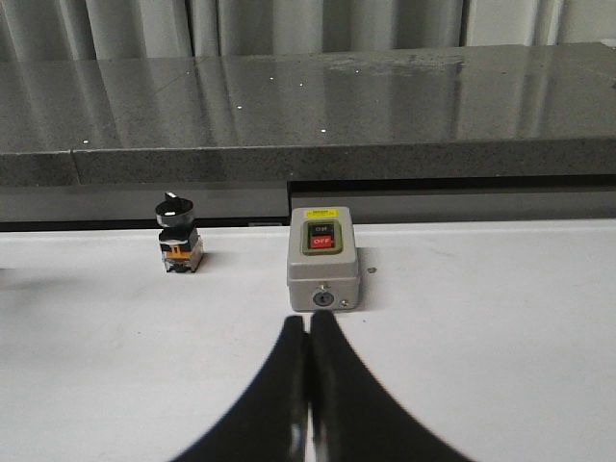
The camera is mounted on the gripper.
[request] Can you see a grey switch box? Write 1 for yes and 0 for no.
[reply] 1
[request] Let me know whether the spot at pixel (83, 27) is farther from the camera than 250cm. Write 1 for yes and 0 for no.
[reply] 0
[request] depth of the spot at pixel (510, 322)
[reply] 37.8cm
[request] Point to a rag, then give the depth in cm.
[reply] no rag in view
